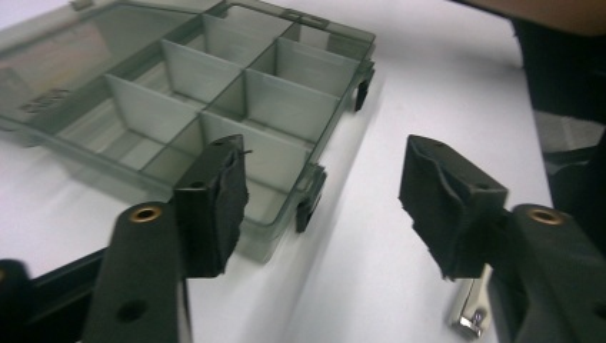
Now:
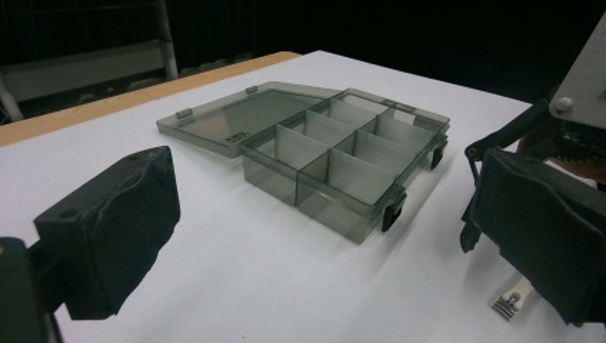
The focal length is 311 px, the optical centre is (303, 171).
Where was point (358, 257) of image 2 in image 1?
[265, 286]
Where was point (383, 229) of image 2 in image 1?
[298, 230]
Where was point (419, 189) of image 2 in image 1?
[343, 144]
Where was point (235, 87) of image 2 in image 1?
[55, 0]
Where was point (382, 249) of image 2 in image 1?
[300, 261]
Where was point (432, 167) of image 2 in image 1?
[356, 109]
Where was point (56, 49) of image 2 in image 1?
out of view
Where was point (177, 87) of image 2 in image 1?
out of view
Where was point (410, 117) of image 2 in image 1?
[323, 36]
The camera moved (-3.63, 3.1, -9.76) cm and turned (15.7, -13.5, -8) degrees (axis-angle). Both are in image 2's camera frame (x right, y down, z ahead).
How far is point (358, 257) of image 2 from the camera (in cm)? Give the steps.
Match in image 1: (265, 286)
Lens distortion: small
With the camera's turn undone = (265, 286) rotated by (-15.7, 13.5, 8) degrees = (314, 393)
Disparity in y = 393 − 257 = 136 px
Pixels from centre = 393 − 171 = 222 px
Depth = (focal length × move down − pixels from centre × move ahead) / disparity = (311 × 3.1 − 222 × (-9.76)) / 136 = (964.1 − (-2166.72)) / 136 = 3130.82 / 136 = 23.0 cm
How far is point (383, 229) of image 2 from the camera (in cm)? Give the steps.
Match in image 1: (298, 230)
Lens distortion: small
With the camera's turn undone = (298, 230) rotated by (-15.7, 13.5, 8) degrees = (360, 332)
Disparity in y = 332 − 229 = 103 px
Pixels from centre = 332 − 171 = 161 px
Depth = (focal length × move down − pixels from centre × move ahead) / disparity = (311 × 3.1 − 161 × (-9.76)) / 103 = (964.1 − (-1571.36)) / 103 = 2535.46 / 103 = 24.6 cm
